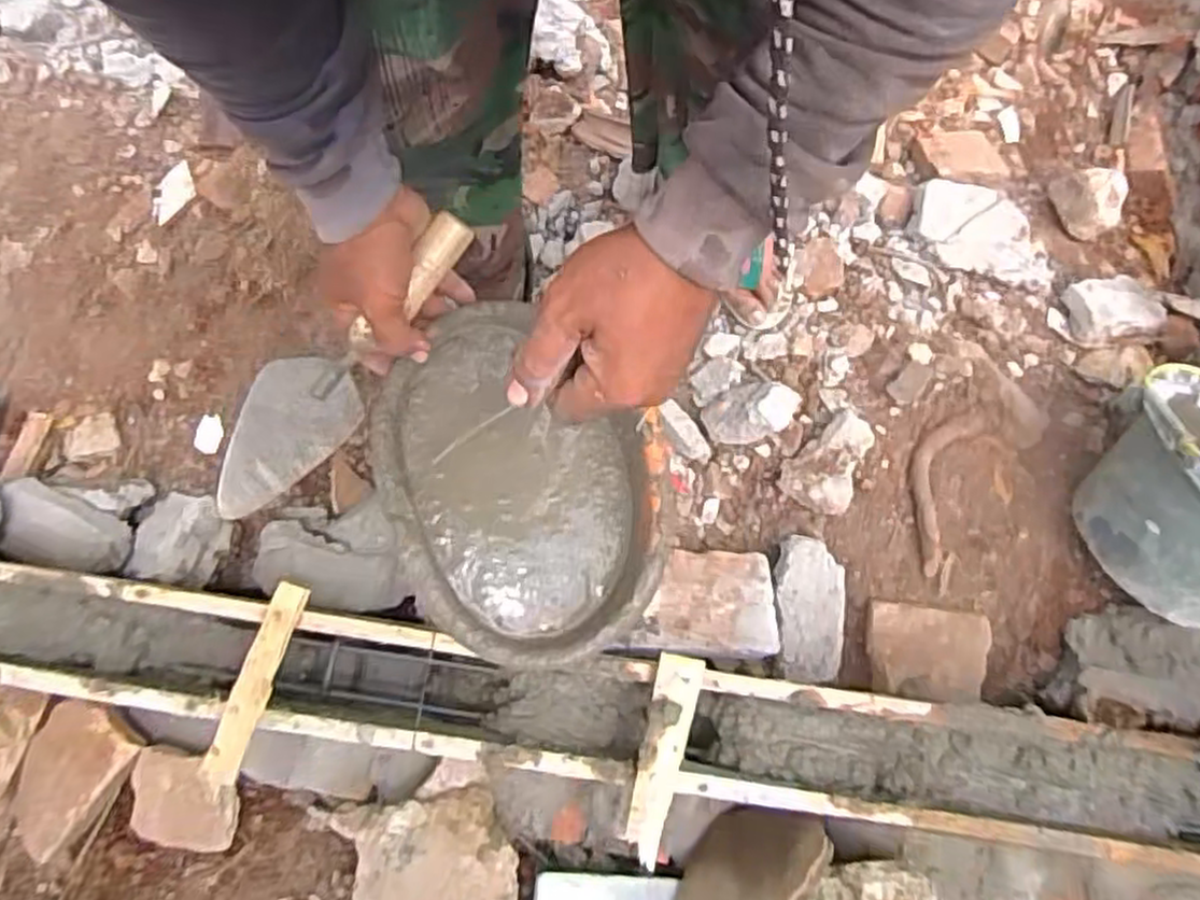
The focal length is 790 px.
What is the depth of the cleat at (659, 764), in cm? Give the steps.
Endpoints: (688, 657), (640, 866)
Actual size: about 19.6 cm
Size in the image = sqrt((688 - 640)^2 + (866 - 657)^2) = 214 px
Distance from the camera = focal length * actual size / size in the image = 790 * 19.6 / 214 = 72.4 cm
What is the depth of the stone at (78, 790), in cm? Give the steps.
Endpoints: (116, 712), (32, 861)
Actual size: about 19.1 cm
Size in the image = sqrt((116 - 32)^2 + (861 - 712)^2) = 171 px
Distance from the camera = focal length * actual size / size in the image = 790 * 19.1 / 171 = 88.2 cm
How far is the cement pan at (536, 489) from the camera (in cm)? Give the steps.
Endpoints: (520, 302), (520, 668)
Actual size: about 28.1 cm
Size in the image = 668 - 302 = 366 px
Distance from the camera = focal length * actual size / size in the image = 790 * 28.1 / 366 = 60.7 cm
